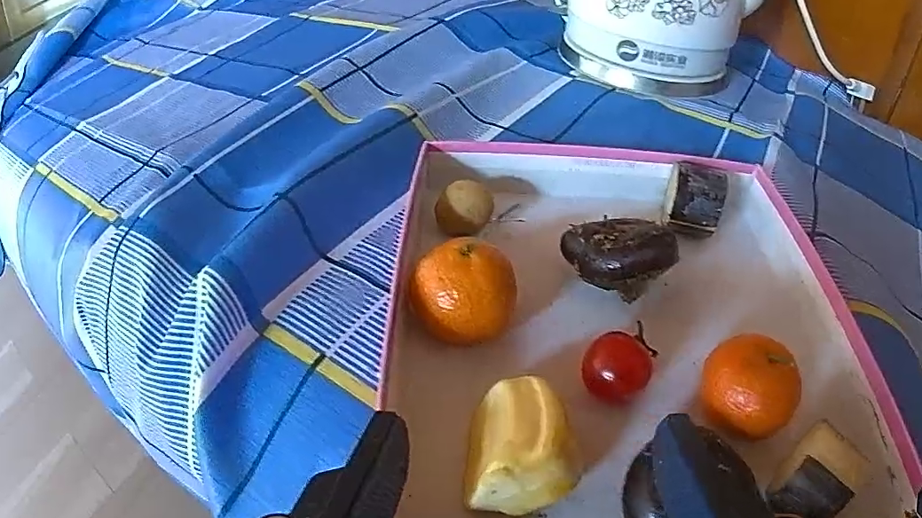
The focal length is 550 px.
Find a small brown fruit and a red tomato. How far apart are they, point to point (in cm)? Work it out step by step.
Small brown fruit: pixel (463, 205), depth ≈ 24.7 cm
Red tomato: pixel (616, 367), depth ≈ 18.9 cm
Difference in the image plane ≈ 8.9 cm
Depth difference = 24.7 − 18.9 = 5.8 cm
Straight-line distance = √(difference in the image plane² + depth difference²) = √(8.9² + 5.8²) = 10.6 cm
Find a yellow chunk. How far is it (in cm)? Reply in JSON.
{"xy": [521, 447], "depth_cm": 15.2}
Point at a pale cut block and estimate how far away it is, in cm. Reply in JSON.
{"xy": [818, 474], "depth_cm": 15.4}
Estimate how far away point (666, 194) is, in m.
0.275
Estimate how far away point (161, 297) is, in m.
0.211
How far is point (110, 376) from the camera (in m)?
0.236
